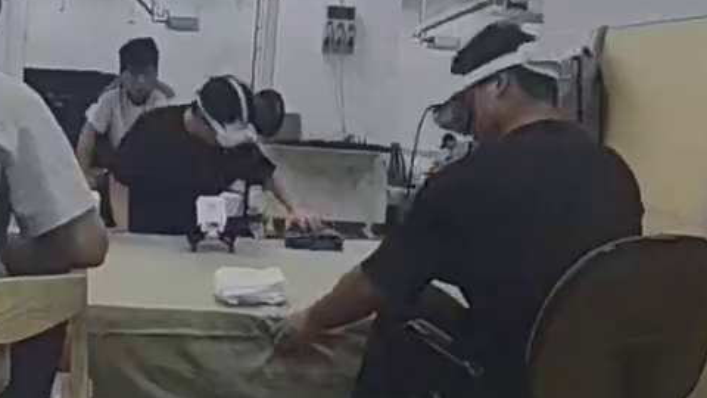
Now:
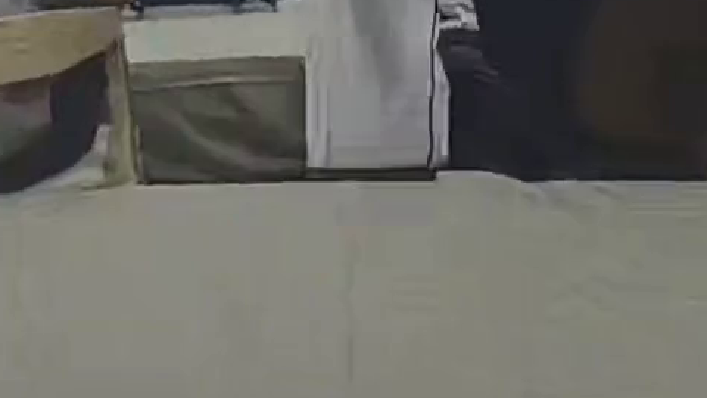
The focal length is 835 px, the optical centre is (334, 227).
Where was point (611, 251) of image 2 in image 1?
out of view
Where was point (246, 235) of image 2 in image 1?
out of view
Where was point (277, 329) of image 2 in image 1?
out of view
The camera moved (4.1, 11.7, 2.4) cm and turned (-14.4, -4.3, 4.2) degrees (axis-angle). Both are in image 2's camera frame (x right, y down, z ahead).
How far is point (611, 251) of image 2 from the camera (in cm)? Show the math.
Match in image 1: out of view, so can't triangulate
Estimated depth ~ 86.8 cm
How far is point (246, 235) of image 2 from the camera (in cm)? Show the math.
Match in image 1: out of view, so can't triangulate
Estimated depth ~ 91.9 cm
